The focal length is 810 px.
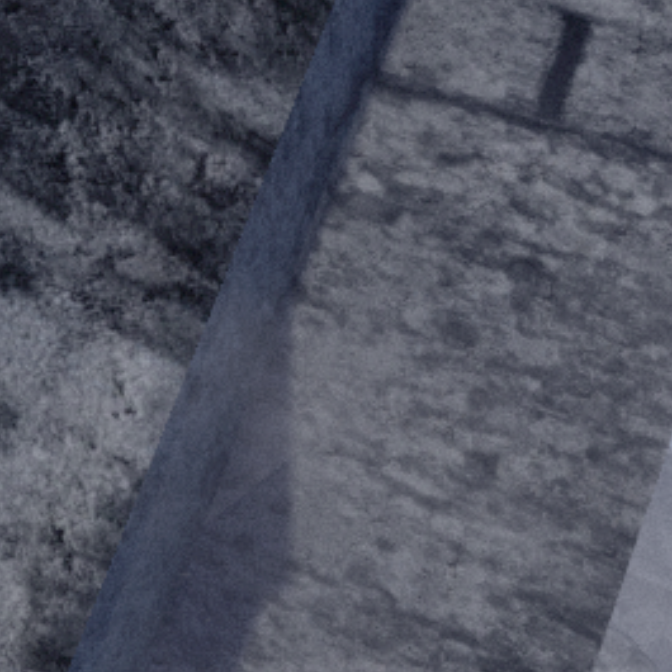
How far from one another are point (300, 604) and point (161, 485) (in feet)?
4.44

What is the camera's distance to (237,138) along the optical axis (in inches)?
74.1

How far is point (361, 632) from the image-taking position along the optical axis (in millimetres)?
4727

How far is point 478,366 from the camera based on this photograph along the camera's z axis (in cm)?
518

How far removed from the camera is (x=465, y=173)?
18.3ft

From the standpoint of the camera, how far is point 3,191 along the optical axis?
163 centimetres

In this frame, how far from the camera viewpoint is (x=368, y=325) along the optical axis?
5.32m

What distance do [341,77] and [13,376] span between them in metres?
3.81

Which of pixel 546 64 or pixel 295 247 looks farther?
pixel 546 64

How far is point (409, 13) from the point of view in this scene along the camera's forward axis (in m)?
5.97

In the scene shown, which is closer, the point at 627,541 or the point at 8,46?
the point at 8,46

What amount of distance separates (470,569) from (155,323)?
141 inches

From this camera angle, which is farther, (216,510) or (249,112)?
(216,510)

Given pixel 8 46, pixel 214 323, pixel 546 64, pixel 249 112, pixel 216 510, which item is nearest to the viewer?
pixel 8 46

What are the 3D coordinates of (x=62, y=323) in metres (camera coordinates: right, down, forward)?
(-0.56, -0.02, 1.65)

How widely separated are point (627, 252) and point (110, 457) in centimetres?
437

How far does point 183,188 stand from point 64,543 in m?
0.80

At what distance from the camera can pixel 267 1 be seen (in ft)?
6.37

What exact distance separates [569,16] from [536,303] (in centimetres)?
200

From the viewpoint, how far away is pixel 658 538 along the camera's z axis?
31.5 m

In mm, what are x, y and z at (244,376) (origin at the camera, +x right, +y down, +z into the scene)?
(-562, 274, 4901)

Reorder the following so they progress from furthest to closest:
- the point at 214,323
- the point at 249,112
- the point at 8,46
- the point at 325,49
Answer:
the point at 325,49
the point at 214,323
the point at 249,112
the point at 8,46

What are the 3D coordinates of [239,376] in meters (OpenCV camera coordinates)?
(-0.58, 0.27, 4.80)
